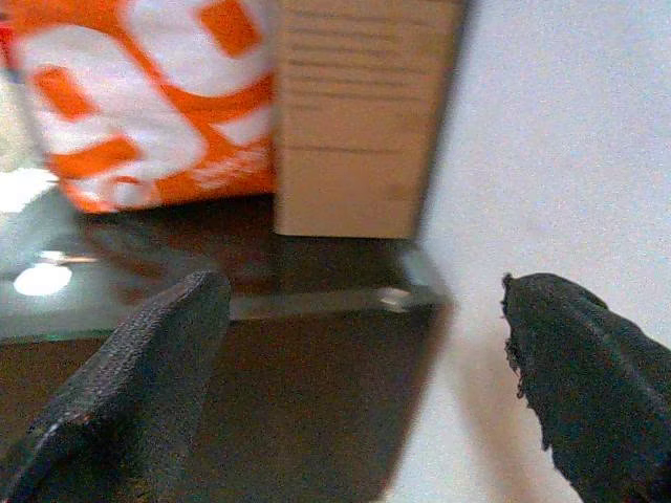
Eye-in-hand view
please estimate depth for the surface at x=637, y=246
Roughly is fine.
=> I'd estimate 25 centimetres.
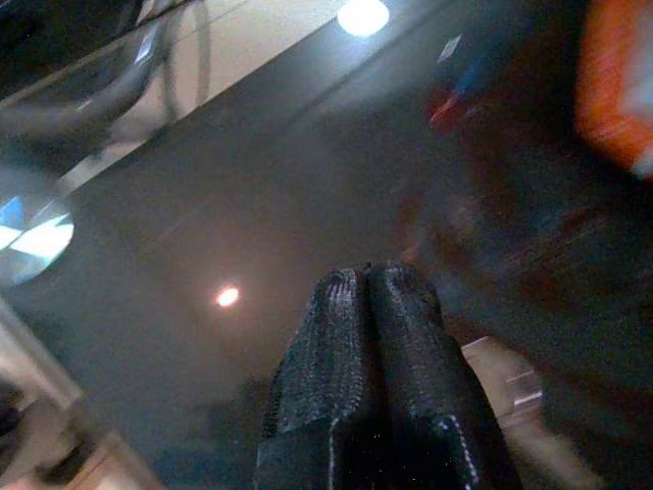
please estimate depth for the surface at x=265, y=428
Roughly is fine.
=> I'd estimate 6 centimetres.
